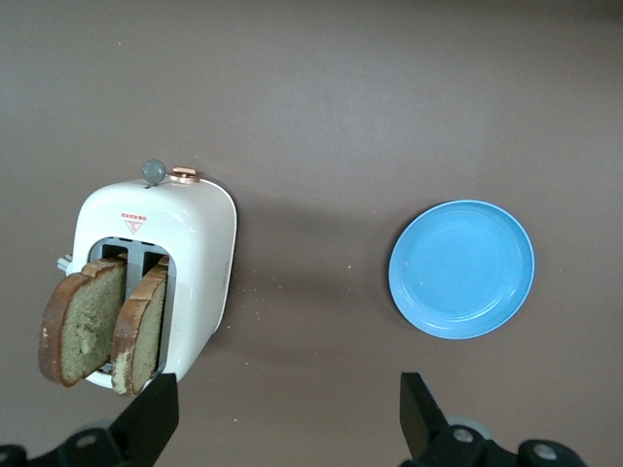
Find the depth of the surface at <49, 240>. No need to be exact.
0.53 m
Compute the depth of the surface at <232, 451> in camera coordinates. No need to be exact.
0.60 m
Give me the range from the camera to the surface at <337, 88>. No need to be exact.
0.49 m
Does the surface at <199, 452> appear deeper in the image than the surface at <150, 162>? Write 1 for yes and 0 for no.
1
